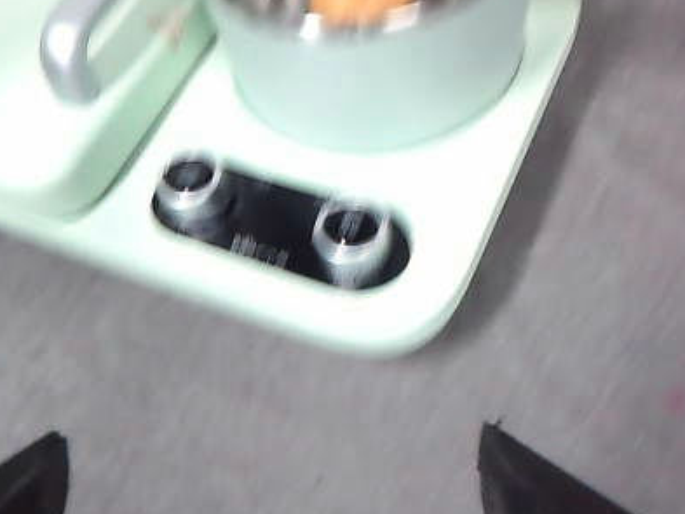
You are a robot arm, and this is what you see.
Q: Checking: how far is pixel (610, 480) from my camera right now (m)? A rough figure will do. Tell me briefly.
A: 0.35 m or so.
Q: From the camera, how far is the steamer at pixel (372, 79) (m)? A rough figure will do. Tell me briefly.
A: 0.34 m or so.
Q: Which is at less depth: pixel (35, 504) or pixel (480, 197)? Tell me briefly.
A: Going with pixel (35, 504).
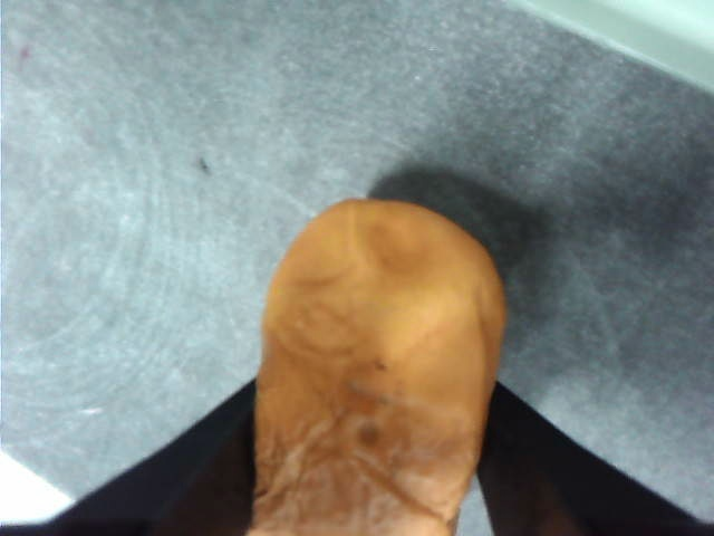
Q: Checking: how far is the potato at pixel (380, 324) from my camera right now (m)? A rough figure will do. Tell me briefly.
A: 0.09 m or so.
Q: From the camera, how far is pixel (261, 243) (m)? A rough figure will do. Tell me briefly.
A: 0.14 m or so.
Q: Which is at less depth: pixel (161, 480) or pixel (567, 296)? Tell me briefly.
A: Going with pixel (161, 480).
